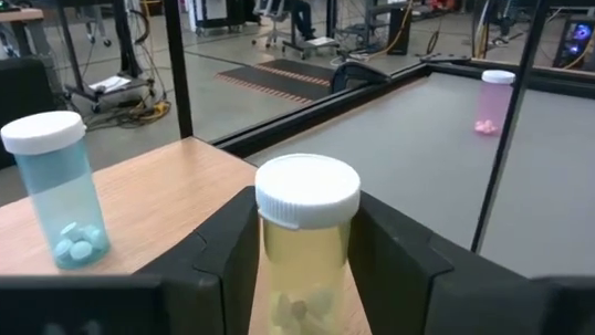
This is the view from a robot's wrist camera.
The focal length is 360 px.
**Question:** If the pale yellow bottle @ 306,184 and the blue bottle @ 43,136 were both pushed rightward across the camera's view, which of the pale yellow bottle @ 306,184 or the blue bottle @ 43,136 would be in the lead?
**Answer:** The pale yellow bottle.

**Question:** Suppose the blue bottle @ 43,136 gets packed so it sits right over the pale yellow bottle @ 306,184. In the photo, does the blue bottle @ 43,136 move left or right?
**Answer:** Right.

